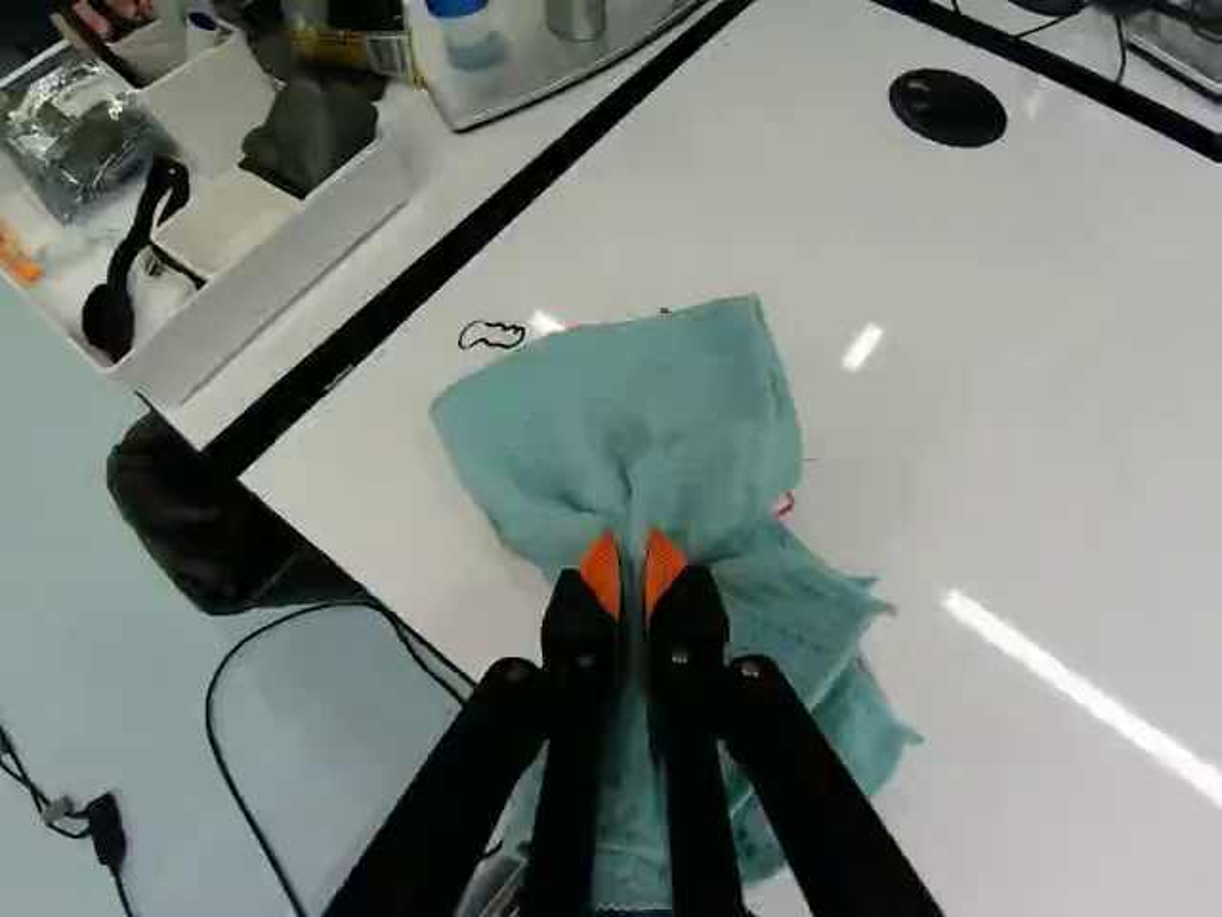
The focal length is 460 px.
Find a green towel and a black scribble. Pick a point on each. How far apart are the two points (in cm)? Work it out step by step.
Green towel: pixel (537, 440), depth: about 21.4 cm
Black scribble: pixel (499, 335), depth: about 26.5 cm
Difference in the image plane: about 7.3 cm
Depth difference = 26.5 - 21.4 = 5.1 cm
Total distance = sqrt(difference in the image plane^2 + depth difference^2) = sqrt(7.3^2 + 5.1^2) = 8.9 cm
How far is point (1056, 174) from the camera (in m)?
0.314
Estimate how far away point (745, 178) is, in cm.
31.1
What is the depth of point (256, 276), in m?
0.303
